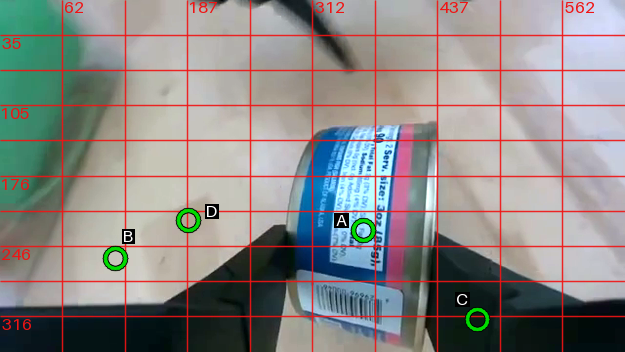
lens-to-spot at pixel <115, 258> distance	7.6 inches
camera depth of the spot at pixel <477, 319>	2.5 inches
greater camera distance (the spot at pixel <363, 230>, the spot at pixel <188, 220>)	the spot at pixel <188, 220>
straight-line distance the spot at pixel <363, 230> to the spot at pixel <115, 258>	7.0 inches
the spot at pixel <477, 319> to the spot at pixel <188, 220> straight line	6.7 inches
